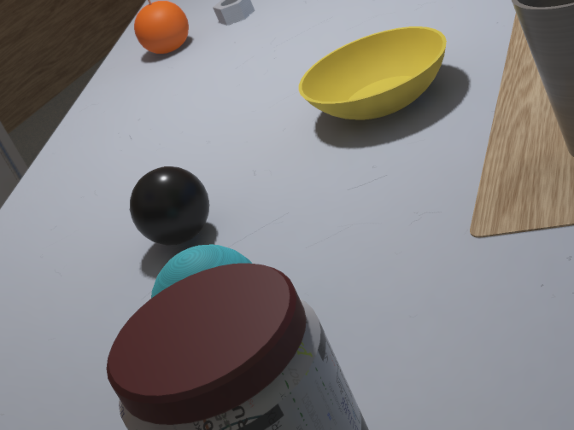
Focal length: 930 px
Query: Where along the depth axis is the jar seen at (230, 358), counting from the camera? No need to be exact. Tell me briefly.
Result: Somewhere near 340 millimetres.
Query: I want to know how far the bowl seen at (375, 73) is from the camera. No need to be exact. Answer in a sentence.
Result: It's roughly 789 millimetres from the lens.
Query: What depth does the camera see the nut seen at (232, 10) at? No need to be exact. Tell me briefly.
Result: Maybe 1067 millimetres.
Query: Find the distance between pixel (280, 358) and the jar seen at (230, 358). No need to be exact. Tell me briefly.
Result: Around 19 millimetres, point to point.
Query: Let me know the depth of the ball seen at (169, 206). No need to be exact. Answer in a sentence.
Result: The depth is 647 millimetres.
